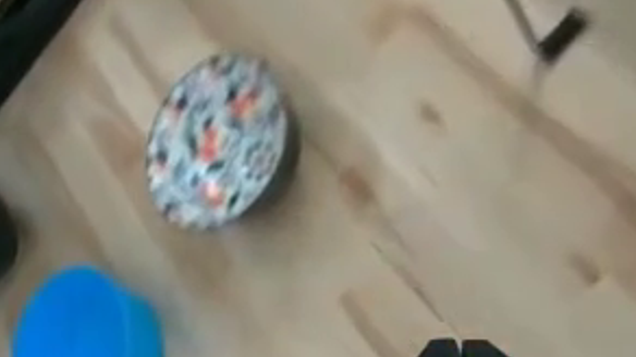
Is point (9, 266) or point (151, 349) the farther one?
point (9, 266)

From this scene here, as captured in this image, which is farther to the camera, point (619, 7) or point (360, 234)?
point (360, 234)

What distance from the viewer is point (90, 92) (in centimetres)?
66.8

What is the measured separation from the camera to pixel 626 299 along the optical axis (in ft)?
1.182

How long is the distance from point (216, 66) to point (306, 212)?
118mm

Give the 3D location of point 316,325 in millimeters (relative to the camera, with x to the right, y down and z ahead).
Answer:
(0, 97, 464)

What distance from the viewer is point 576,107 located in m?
0.410

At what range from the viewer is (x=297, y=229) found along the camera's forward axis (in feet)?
1.631

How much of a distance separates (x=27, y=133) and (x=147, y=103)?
0.500ft

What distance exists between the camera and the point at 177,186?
20.12 inches

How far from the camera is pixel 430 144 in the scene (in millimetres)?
457

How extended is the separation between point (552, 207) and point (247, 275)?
0.724 feet

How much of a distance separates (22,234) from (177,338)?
21.9 cm

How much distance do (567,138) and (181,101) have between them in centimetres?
26.8

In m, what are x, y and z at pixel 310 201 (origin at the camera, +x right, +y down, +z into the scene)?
(-0.004, 0.017, 0.498)

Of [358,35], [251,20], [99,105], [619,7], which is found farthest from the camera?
[99,105]

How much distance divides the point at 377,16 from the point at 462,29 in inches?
2.73

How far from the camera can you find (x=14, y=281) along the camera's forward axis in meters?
0.653

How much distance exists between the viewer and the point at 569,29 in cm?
42.7

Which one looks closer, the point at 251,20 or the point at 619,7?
the point at 619,7

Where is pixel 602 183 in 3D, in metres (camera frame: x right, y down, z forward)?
(0.160, 0.002, 0.387)

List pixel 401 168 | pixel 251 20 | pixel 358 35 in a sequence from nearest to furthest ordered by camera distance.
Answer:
pixel 401 168 → pixel 358 35 → pixel 251 20

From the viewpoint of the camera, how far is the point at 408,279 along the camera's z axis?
1.434 ft
